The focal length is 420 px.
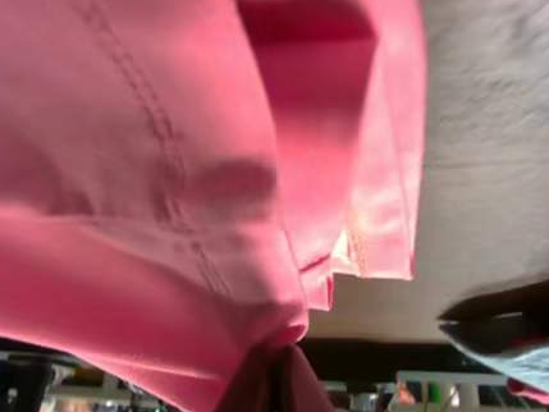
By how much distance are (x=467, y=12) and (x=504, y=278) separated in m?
0.134

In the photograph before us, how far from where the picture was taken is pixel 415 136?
8.8cm

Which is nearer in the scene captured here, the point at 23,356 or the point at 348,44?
the point at 348,44

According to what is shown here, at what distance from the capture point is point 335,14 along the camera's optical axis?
6.5 centimetres

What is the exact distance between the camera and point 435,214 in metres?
0.125

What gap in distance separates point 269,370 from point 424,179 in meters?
0.063

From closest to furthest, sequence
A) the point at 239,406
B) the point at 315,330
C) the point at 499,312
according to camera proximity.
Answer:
the point at 239,406
the point at 499,312
the point at 315,330

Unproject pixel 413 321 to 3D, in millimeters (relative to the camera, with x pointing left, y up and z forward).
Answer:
(-83, -69, 247)

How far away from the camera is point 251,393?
0.068m

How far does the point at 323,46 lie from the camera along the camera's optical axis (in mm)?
70

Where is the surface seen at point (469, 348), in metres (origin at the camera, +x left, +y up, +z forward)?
(-0.100, -0.074, 0.212)

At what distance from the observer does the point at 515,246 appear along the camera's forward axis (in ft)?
0.461

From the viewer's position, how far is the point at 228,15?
0.064 m

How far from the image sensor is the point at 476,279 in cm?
17.2

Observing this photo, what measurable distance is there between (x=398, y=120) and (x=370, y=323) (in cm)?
19.7

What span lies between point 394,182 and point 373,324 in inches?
7.11

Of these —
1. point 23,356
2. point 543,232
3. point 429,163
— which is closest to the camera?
point 429,163

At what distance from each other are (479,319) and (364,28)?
0.204 metres

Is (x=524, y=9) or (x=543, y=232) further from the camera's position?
(x=543, y=232)

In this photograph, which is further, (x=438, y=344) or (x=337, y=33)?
(x=438, y=344)

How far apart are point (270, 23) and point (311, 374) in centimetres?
6.1

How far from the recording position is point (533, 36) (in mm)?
68

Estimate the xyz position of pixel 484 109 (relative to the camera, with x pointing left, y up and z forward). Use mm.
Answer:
(-42, 19, 84)
